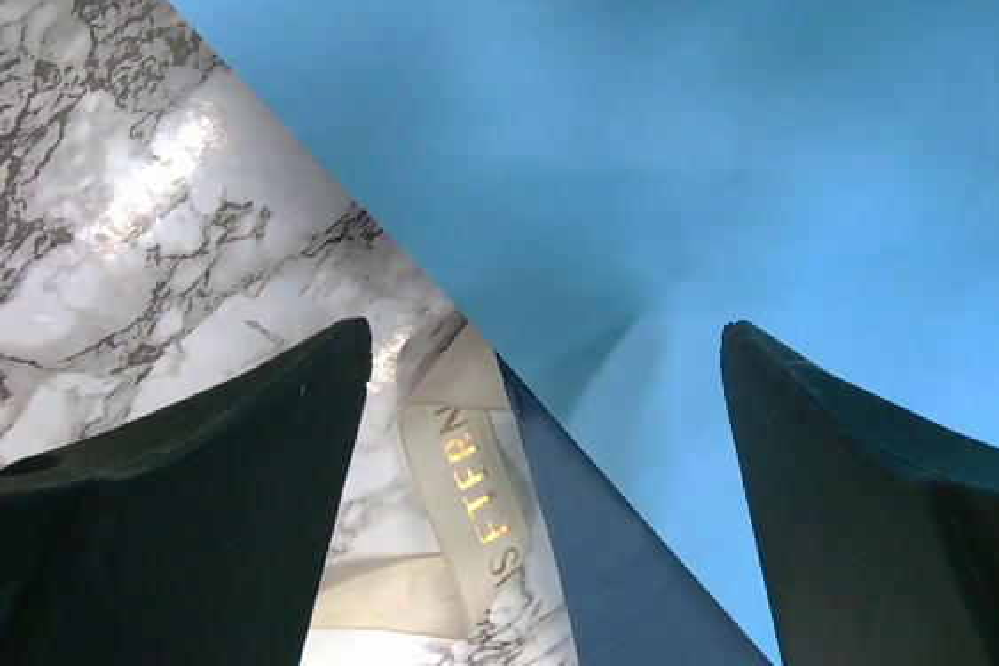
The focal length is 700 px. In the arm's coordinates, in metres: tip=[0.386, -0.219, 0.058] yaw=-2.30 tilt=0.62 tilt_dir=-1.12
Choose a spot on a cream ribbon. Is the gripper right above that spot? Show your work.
Cream ribbon: at (432, 594)
Where the gripper would land: (518, 291)
Gap right in the picture: about -0.027 m
Gap up in the picture: about -0.105 m
Picture right, in the arm's axes = (cos(yaw), sin(yaw)) = (cos(-2.30), sin(-2.30)) = (-0.666, -0.746)
Picture up, in the arm's axes = (-sin(yaw), cos(yaw)) = (0.746, -0.666)
Move = gap right * picture right + gap up * picture up = -0.027 * (-0.666, -0.746) + (-0.105) * (0.746, -0.666) = (-0.060, 0.090) m
Target = tip + move = (0.386, -0.219) + (-0.060, 0.090) = (0.326, -0.129) m
Length of the move = sqrt((-0.060)^2 + 0.090^2) = 0.108 m
Lined up (within 0.02 m)? 0.108 >= 0.02, so no
